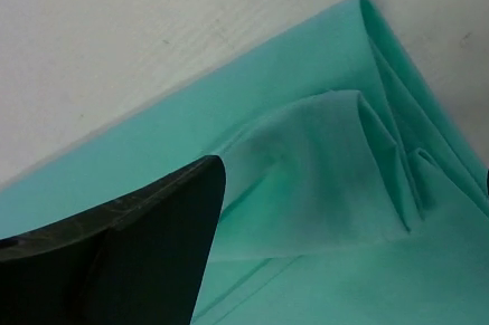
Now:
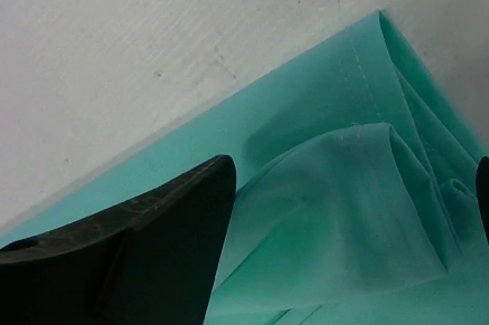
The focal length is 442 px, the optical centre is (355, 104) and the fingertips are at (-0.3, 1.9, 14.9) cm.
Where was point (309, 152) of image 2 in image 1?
[288, 115]
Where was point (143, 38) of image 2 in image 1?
[156, 9]
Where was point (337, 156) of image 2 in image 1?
[312, 119]
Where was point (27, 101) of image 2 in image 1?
[51, 61]
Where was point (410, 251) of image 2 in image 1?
[374, 212]
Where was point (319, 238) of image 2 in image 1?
[293, 195]
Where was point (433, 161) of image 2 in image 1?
[402, 131]
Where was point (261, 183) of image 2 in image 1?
[245, 142]
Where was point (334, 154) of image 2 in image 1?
[309, 118]
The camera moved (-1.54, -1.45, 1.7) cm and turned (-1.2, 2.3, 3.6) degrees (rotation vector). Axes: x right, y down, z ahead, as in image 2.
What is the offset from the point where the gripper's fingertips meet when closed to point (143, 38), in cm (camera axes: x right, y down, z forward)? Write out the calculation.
Same point in image 1: (156, 9)
Lens distortion: small
Without the rotation = (156, 9) rotated by (1.2, -2.3, -3.6) degrees = (127, 11)
Parallax in y = 11 − 38 = -27 px
Pixels from centre = 11 − 104 = -93 px
Depth = (focal length × move down − pixels from centre × move ahead) / parallax = (442 × (-1.45) − (-93) × 1.7) / (-27) = (-640.9 − (-158.1)) / (-27) = -482.8 / (-27) = 17.9 cm
Right of the camera = (x − centre x) × depth / focal length = (143 − 355) × 17.9 / 442 = -8.6 cm
Down from the camera = (y − centre y) × depth / focal length = (38 − 104) × 17.9 / 442 = -2.7 cm
Offset = (right, down, depth) − fingertips = (-8.6, -2.7, 17.9) − (-0.3, 1.9, 14.9) = (-8.3, -4.6, 3.0) cm
Would the fingertips close on that exact spot? no
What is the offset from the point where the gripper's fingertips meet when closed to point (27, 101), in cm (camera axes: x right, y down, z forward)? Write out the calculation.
Same point in image 1: (51, 61)
Lens distortion: small
Without the rotation = (51, 61) rotated by (1.2, -2.3, -3.6) degrees = (21, 71)
Parallax in y = 71 − 101 = -30 px
Pixels from centre = 71 − 104 = -33 px
Depth = (focal length × move down − pixels from centre × move ahead) / parallax = (442 × (-1.45) − (-33) × 1.7) / (-30) = (-640.9 − (-56.1)) / (-30) = -584.8 / (-30) = 19.5 cm
Right of the camera ≈ -14.7 cm
Down from the camera ≈ -0.2 cm
Offset = (right, down, depth) − fingertips = (-14.7, -0.2, 19.5) − (-0.3, 1.9, 14.9) = (-14.4, -2.1, 4.6) cm
Would the fingertips close on that exact spot? no
